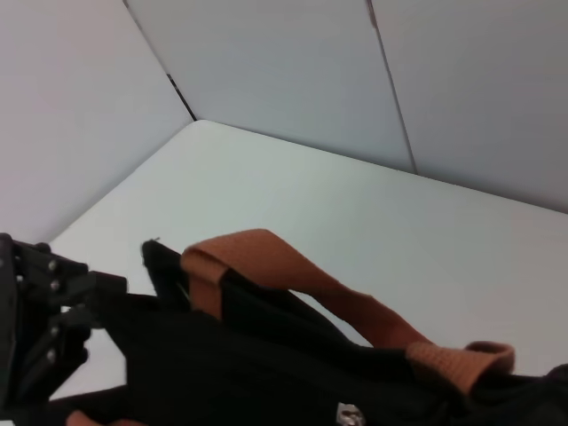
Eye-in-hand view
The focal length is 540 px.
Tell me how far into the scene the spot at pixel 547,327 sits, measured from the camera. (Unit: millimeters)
385 millimeters
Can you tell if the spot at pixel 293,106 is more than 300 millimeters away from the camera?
Yes
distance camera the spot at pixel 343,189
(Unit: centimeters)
58 centimeters
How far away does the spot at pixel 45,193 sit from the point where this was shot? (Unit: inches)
28 inches
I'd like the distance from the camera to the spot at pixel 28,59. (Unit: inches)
26 inches
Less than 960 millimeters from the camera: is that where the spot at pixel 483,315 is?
Yes
